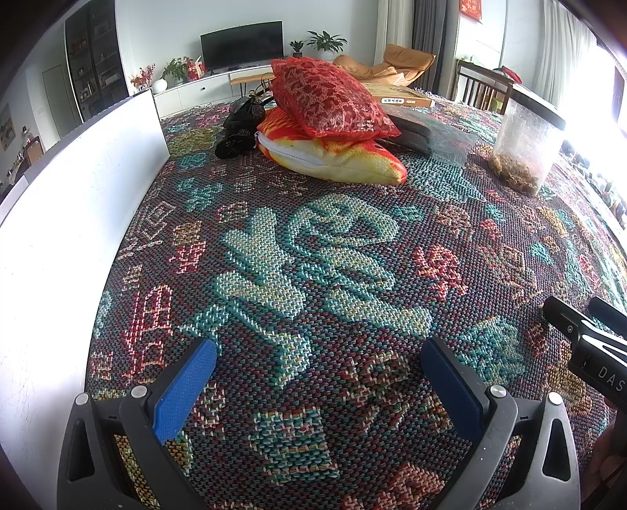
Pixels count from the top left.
Operator: Depth of the fish-shaped pillow @ (333, 156) from the viewer (millimetres)? Return JSON.
Robot: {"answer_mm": 160}
Operator: distance camera the red cushion @ (329, 98)
Give it in millimetres. Return JSON.
Robot: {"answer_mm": 126}
Operator: Measured from the camera, is point (456, 178) farther than point (282, 324)? Return JSON.
Robot: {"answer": true}
Operator: Please determine how far apart the red cushion @ (329, 98) and the fish-shaped pillow @ (333, 156) are. Give it in millimetres. Return JSON.
Robot: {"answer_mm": 44}
Operator: Has the table @ (333, 274) got more than 300 millimeters of space between it and the camera? Return JSON.
Robot: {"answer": false}
Operator: Which is farther from the spot the photo was taken from, point (165, 348) or point (283, 218)? Return JSON.
Robot: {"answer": "point (283, 218)"}
